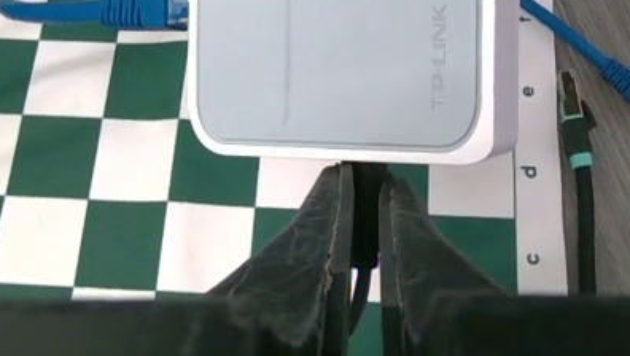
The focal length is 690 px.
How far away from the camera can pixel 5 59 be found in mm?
331

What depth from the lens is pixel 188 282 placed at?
11.72 inches

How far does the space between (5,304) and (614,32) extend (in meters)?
0.318

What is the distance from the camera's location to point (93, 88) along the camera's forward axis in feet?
1.060

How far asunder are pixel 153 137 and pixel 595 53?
201 mm

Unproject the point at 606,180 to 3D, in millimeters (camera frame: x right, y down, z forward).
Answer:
(127, 1, 290)

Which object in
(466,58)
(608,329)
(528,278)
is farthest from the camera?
(528,278)

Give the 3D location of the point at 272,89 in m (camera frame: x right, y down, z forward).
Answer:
(-0.008, -0.019, 0.144)

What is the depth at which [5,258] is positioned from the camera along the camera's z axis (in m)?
0.309

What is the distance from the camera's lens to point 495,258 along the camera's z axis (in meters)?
0.286

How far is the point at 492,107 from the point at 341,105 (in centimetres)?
3.0

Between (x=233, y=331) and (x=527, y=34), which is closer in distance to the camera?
(x=233, y=331)

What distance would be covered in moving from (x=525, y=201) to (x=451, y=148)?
0.574 feet

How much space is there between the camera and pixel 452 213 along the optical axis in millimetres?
293

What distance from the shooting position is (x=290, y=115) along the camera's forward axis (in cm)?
14.3

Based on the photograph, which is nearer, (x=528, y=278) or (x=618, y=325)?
(x=618, y=325)

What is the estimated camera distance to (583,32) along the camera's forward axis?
30.6 centimetres

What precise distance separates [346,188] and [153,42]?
0.726 feet

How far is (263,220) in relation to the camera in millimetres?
301

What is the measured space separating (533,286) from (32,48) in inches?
9.87

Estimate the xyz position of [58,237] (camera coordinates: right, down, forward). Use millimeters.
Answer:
(-108, 24, 309)

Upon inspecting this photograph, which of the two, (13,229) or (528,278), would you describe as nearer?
(528,278)

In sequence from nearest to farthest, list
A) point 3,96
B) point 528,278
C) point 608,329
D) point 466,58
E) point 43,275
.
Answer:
1. point 608,329
2. point 466,58
3. point 528,278
4. point 43,275
5. point 3,96
